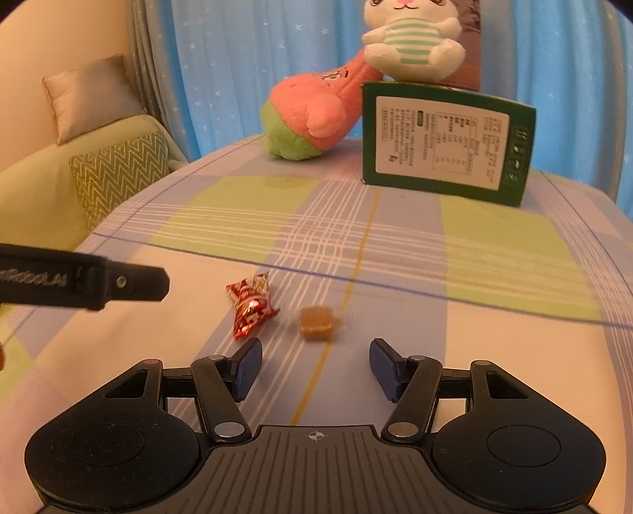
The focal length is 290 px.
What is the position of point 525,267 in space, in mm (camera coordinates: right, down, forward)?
(186, -6, 214)

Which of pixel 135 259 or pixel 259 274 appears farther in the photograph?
pixel 135 259

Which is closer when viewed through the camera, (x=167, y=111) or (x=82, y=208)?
(x=82, y=208)

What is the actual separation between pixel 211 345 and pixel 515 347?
200 mm

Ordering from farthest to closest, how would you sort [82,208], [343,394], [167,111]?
[167,111] > [82,208] > [343,394]

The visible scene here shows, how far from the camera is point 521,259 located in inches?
8.79

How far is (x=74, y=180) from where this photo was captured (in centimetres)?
79.9

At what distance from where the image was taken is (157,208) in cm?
35.0

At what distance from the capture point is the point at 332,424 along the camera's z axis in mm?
138

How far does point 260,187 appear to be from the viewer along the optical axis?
362 mm

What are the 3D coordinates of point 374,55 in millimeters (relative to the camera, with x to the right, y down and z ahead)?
(67, -243, 262)

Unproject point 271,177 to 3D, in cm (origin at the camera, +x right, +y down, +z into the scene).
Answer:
(-5.9, -13.1, 38.8)

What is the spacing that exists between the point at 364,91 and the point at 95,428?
35.2 cm

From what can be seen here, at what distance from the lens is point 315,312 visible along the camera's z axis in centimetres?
18.5

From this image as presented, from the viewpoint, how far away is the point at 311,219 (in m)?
0.290

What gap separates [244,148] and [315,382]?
499 mm

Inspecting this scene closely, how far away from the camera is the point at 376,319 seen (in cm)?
19.0

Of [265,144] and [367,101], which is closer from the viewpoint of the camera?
[367,101]

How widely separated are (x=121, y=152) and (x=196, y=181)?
791 millimetres

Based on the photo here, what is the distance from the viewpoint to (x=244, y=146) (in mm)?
543

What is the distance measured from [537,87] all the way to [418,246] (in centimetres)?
56.7

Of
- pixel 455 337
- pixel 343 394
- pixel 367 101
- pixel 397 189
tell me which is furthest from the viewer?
pixel 397 189

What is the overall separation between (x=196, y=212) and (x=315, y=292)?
0.200m
